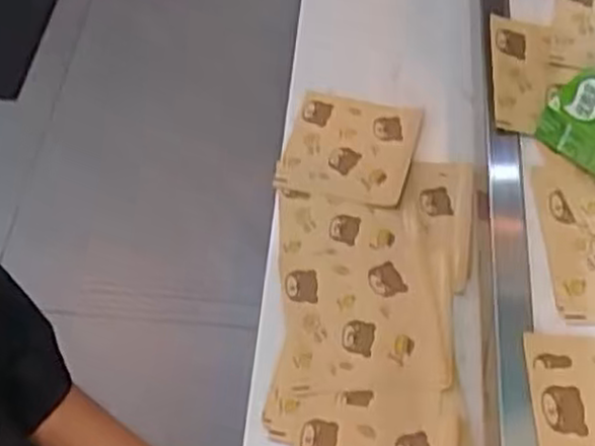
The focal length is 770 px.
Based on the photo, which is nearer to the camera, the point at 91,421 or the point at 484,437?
the point at 91,421

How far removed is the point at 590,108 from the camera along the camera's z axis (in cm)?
67.0

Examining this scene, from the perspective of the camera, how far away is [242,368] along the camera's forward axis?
1.582m

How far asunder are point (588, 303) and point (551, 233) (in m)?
0.066

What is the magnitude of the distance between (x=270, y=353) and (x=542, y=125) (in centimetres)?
31.9

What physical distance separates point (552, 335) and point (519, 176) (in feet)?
0.533

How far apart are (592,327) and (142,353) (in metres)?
1.227

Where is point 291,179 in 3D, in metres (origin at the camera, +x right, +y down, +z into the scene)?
(-0.007, -0.046, 0.824)

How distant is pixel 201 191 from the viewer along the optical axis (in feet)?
7.017

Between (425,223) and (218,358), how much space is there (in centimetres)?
90.1

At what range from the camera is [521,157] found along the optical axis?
2.270 ft

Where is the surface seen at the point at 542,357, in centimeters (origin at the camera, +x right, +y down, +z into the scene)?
(18.3, 10.0, 57.7)

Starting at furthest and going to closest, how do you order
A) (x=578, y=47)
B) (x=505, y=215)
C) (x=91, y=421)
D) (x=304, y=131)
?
(x=304, y=131), (x=578, y=47), (x=505, y=215), (x=91, y=421)

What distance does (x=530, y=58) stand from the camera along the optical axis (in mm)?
759

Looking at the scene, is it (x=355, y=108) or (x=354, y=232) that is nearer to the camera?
(x=354, y=232)

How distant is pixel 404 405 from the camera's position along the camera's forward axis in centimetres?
68.2

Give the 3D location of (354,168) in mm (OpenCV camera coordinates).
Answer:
(60, -57, 816)

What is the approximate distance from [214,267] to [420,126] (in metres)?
1.036

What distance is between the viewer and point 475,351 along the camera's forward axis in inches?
27.37

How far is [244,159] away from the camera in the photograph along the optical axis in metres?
2.097

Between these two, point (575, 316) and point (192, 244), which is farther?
point (192, 244)

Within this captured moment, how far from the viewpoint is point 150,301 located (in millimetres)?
1722

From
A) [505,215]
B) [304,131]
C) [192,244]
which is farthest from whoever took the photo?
[192,244]
